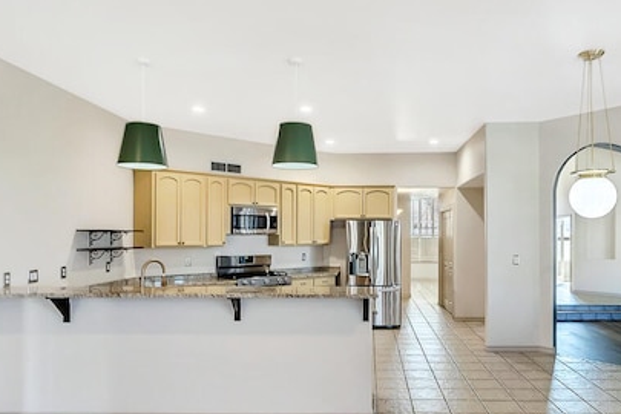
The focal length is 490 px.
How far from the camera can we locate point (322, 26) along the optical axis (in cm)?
326

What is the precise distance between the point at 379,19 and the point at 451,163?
4.88m

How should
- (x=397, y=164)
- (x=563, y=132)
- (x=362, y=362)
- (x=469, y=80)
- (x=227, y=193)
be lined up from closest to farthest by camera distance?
(x=362, y=362) → (x=469, y=80) → (x=563, y=132) → (x=227, y=193) → (x=397, y=164)

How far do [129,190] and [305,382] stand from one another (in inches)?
130

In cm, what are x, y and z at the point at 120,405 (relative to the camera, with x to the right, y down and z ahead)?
(-141, 149, 363)

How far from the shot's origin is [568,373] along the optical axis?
4.57m

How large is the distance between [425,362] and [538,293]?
1586 millimetres

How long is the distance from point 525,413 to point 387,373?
1.49 meters

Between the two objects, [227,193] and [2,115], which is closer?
[2,115]

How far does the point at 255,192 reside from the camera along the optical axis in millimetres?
6629

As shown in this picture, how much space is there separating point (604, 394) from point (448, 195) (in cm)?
472

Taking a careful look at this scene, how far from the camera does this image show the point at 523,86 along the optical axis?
14.3ft

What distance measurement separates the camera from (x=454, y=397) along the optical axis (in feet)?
12.9

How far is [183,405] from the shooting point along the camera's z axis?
3.59 metres

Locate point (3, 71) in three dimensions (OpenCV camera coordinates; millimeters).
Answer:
(-2285, -1000, 3942)

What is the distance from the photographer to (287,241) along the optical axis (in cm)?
686

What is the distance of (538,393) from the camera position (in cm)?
399

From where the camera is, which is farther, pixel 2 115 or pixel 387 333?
pixel 387 333

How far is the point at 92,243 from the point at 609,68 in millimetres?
4924

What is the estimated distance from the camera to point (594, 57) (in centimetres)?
359

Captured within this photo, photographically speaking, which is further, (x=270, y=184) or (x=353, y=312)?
(x=270, y=184)

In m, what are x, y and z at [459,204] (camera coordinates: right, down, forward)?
(2.39, -0.03, 7.63)

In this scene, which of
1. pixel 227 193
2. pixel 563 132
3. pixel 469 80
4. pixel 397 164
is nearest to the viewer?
pixel 469 80
